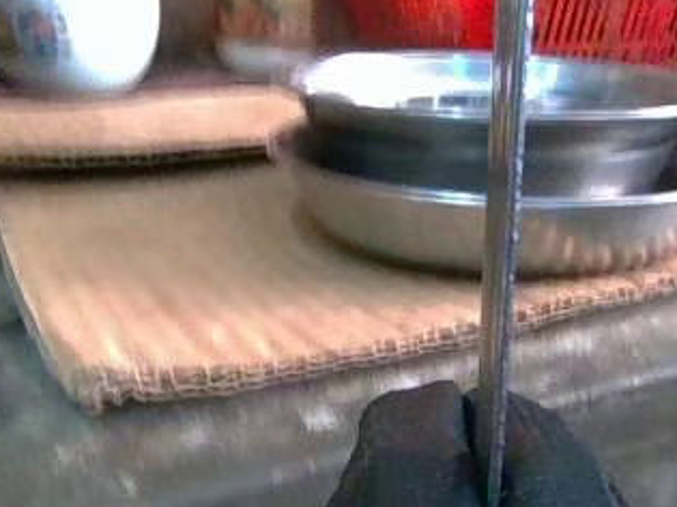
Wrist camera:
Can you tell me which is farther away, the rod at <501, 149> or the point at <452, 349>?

the point at <452, 349>

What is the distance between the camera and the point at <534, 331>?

24.4 cm

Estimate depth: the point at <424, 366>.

22.4 cm

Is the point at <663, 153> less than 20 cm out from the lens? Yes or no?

no

